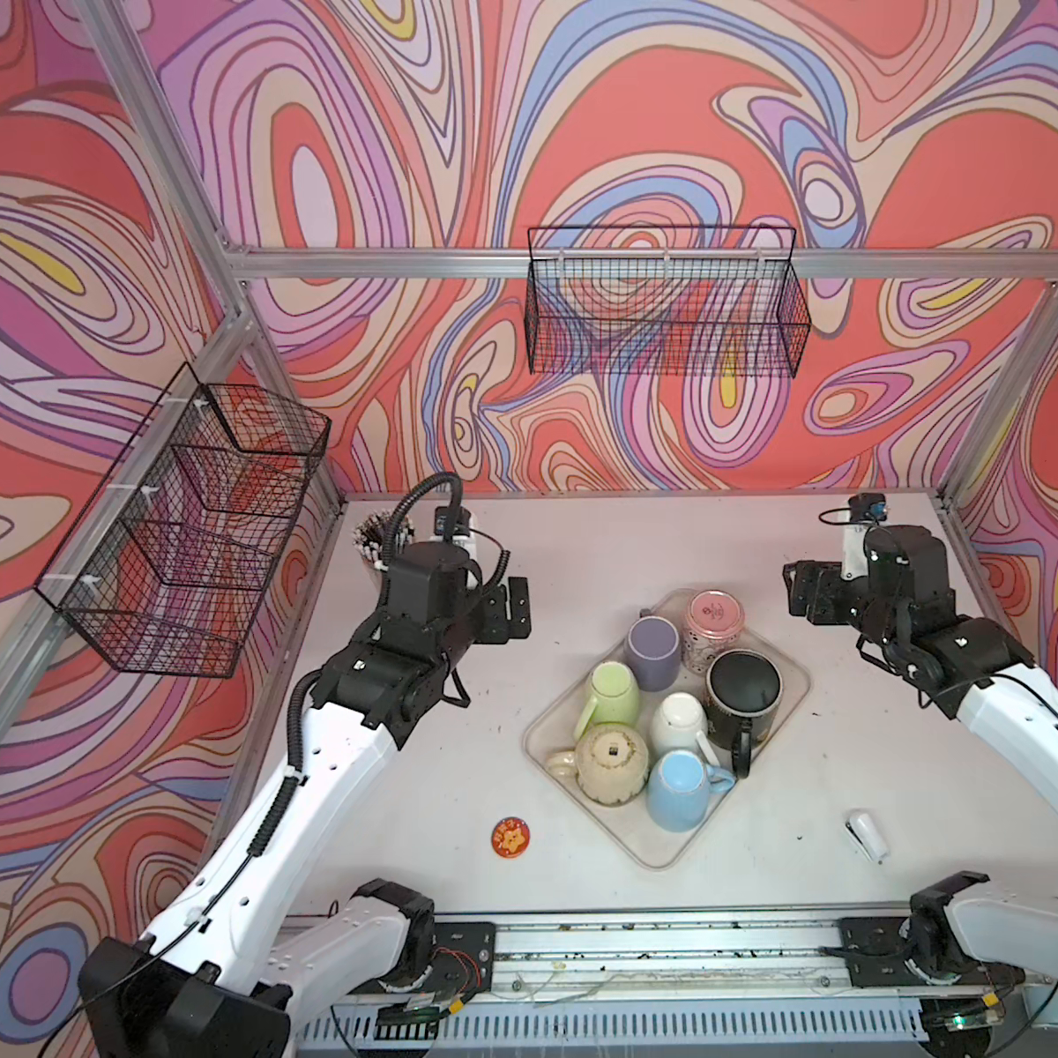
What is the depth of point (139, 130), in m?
0.76
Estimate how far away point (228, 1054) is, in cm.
38.3
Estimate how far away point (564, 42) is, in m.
0.74
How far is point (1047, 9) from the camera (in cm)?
72.1
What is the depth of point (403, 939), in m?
0.64
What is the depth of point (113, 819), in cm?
72.3
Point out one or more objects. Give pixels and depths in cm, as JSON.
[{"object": "cream round mug", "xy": [609, 763], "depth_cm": 81.2}, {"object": "black mug", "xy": [742, 705], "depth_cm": 82.5}, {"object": "small white object", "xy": [865, 833], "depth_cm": 81.6}, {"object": "white mug", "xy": [678, 720], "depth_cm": 82.2}, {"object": "beige plastic tray", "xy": [658, 726], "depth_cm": 85.3}, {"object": "purple mug", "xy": [652, 642], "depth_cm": 92.9}]
